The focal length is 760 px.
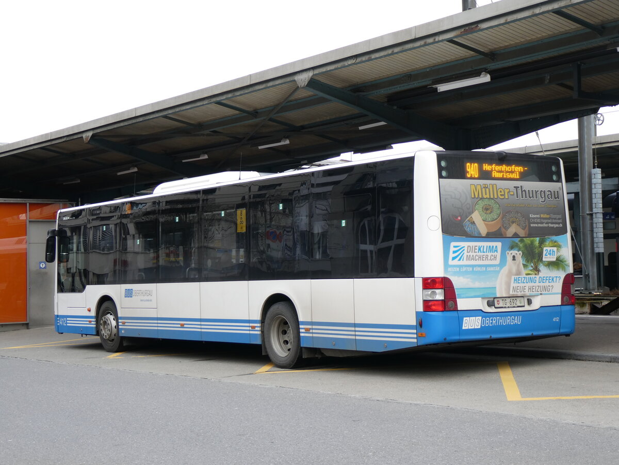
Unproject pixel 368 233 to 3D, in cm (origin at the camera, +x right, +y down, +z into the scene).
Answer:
(79, 2, 1020)

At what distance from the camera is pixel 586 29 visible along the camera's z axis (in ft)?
35.6

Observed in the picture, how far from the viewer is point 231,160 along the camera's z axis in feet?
69.0

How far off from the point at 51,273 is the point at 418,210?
17392 millimetres

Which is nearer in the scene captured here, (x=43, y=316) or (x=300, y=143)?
(x=300, y=143)

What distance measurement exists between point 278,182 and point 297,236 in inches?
39.0

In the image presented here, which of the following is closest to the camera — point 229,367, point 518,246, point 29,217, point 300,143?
point 518,246

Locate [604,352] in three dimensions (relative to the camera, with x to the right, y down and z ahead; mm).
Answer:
(4279, 1738, 11000)

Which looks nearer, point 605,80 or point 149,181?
point 605,80

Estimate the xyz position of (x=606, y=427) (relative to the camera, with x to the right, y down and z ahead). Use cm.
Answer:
(252, 165, 644)

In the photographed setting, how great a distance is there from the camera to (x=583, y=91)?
12.7 m

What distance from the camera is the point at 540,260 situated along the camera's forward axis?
33.9 feet

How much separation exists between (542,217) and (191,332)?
6.41 metres

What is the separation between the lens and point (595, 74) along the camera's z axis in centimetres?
1291

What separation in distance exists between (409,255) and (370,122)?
24.4 ft

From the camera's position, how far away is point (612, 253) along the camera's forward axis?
28641 mm

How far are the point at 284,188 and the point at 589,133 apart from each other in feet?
42.4

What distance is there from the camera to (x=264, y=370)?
11.7 metres

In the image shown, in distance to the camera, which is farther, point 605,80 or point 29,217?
point 29,217

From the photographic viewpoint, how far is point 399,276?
9734 mm

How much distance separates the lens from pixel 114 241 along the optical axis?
50.9ft

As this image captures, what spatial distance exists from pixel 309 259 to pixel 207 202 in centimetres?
285

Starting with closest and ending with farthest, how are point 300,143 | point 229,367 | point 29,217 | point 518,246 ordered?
point 518,246 < point 229,367 < point 300,143 < point 29,217
